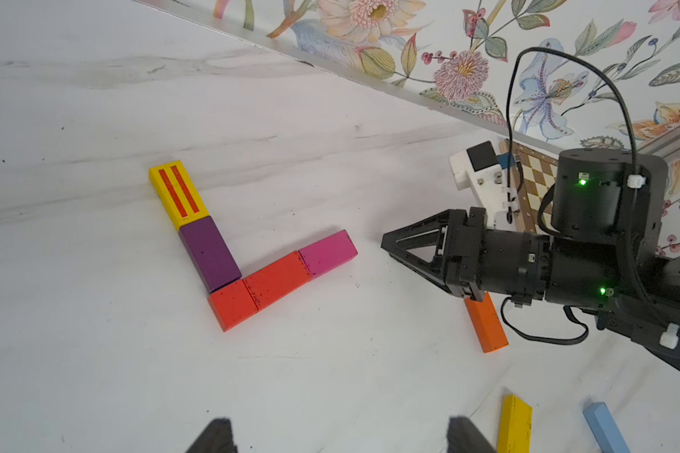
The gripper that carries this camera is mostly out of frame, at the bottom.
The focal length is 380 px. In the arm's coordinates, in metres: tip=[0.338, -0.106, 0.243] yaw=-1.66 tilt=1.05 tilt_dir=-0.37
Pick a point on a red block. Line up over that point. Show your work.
Red block: pixel (284, 274)
Going straight down, the gripper lands at: (205, 450)
Gap right in the image ≈ 0.045 m
Gap up in the image ≈ 0.134 m
Image right, in the arm's axes = (cos(yaw), sin(yaw)) = (cos(-1.66), sin(-1.66)) = (-0.089, -0.996)
Image up, in the arm's axes = (-sin(yaw), cos(yaw)) = (0.996, -0.089)
Move = gap right · image right + gap up · image up = 0.045 · (-0.089, -0.996) + 0.134 · (0.996, -0.089) = (0.129, -0.057) m
New position = tip + move = (0.338, -0.106) + (0.129, -0.057) = (0.467, -0.163) m
Length of the move = √(0.129² + (-0.057)²) = 0.141 m
Lined up already (within 0.02 m)? 0.141 ≥ 0.02, so no
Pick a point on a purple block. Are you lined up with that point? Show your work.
Purple block: pixel (217, 267)
Going straight down, the gripper lands at: (205, 450)
Gap right in the image ≈ -0.014 m (as if seen from straight overhead; perspective puts the point's pixel right of the landing spot)
Gap up in the image ≈ 0.128 m
Image right, in the arm's axes = (cos(yaw), sin(yaw)) = (cos(-1.66), sin(-1.66)) = (-0.089, -0.996)
Image up, in the arm's axes = (-sin(yaw), cos(yaw)) = (0.996, -0.089)
Move = gap right · image right + gap up · image up = -0.014 · (-0.089, -0.996) + 0.128 · (0.996, -0.089) = (0.129, 0.003) m
New position = tip + move = (0.338, -0.106) + (0.129, 0.003) = (0.467, -0.103) m
Length of the move = √(0.129² + 0.003²) = 0.129 m
Lined up (within 0.02 m)? 0.129 ≥ 0.02, so no
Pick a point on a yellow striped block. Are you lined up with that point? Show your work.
Yellow striped block: pixel (183, 204)
Going straight down, the gripper lands at: (205, 450)
Gap right in the image ≈ -0.051 m
Gap up in the image ≈ 0.177 m
Image right, in the arm's axes = (cos(yaw), sin(yaw)) = (cos(-1.66), sin(-1.66)) = (-0.089, -0.996)
Image up, in the arm's axes = (-sin(yaw), cos(yaw)) = (0.996, -0.089)
Move = gap right · image right + gap up · image up = -0.051 · (-0.089, -0.996) + 0.177 · (0.996, -0.089) = (0.181, 0.035) m
New position = tip + move = (0.338, -0.106) + (0.181, 0.035) = (0.519, -0.071) m
Length of the move = √(0.181² + 0.035²) = 0.184 m
Lined up (within 0.02 m)? 0.184 ≥ 0.02, so no
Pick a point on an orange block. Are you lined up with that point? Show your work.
Orange block: pixel (486, 318)
Going straight down, the gripper lands at: (205, 450)
Gap right in the image ≈ 0.287 m
Gap up in the image ≈ 0.126 m
Image right, in the arm's axes = (cos(yaw), sin(yaw)) = (cos(-1.66), sin(-1.66)) = (-0.089, -0.996)
Image up, in the arm's axes = (-sin(yaw), cos(yaw)) = (0.996, -0.089)
Move = gap right · image right + gap up · image up = 0.287 · (-0.089, -0.996) + 0.126 · (0.996, -0.089) = (0.100, -0.297) m
New position = tip + move = (0.338, -0.106) + (0.100, -0.297) = (0.438, -0.403) m
Length of the move = √(0.100² + (-0.297)²) = 0.313 m
Lined up (within 0.02 m)? 0.313 ≥ 0.02, so no
